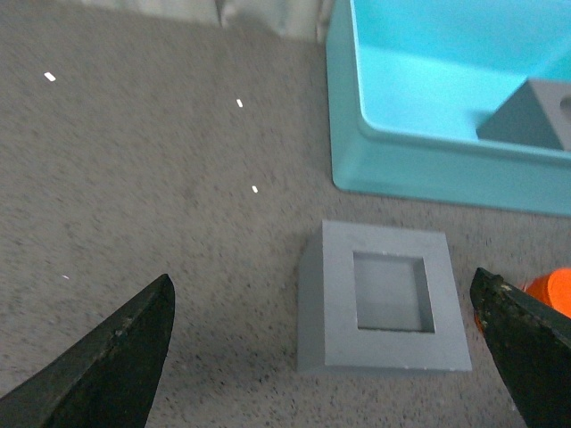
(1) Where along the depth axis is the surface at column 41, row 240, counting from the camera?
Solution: That's 10.8 in.
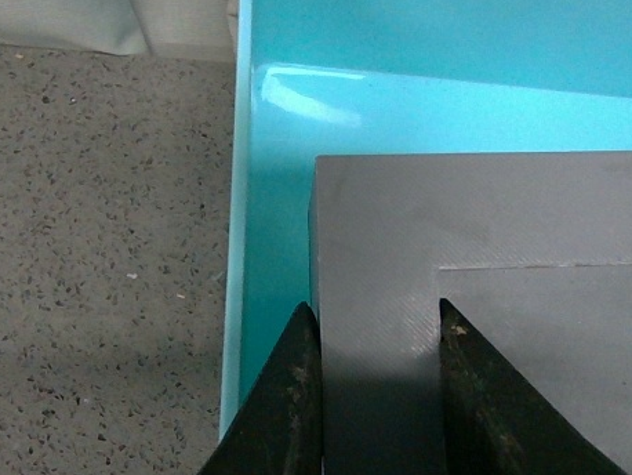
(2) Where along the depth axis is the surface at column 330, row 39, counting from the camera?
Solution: That's 9.8 in.
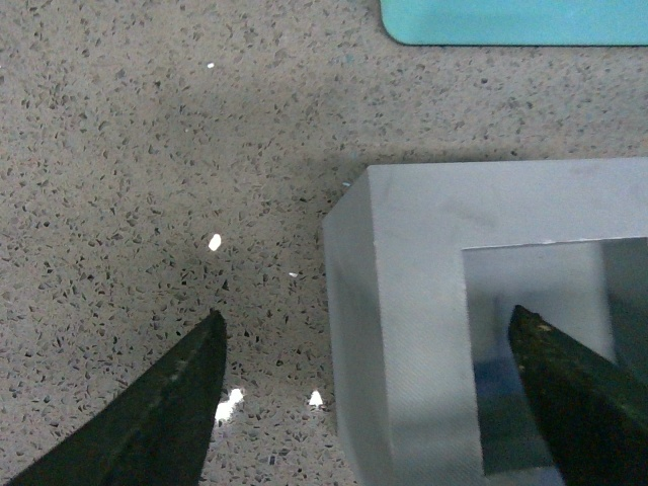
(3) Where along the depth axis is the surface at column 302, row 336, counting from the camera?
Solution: That's 6.3 in.
